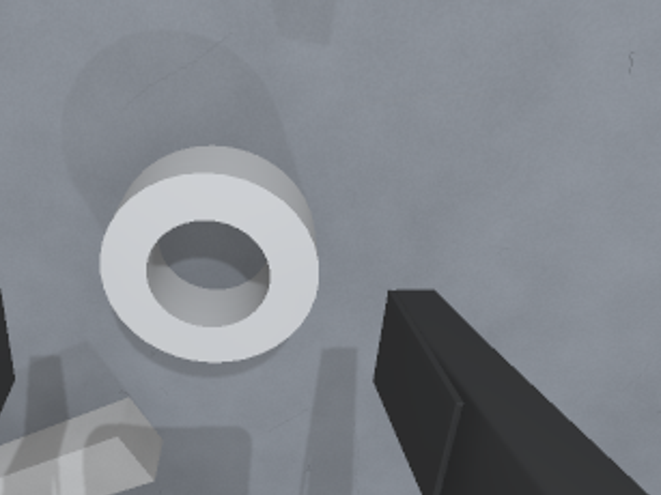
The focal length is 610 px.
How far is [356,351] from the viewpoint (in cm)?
19.1

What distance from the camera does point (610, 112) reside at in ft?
0.53

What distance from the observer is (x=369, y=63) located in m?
0.15

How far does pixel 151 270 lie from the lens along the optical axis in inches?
6.18

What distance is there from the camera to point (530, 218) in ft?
0.57

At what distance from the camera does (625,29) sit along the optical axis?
15.4 centimetres

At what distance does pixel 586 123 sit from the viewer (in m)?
0.16

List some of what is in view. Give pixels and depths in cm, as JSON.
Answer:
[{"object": "block", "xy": [69, 463], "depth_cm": 18.2}]
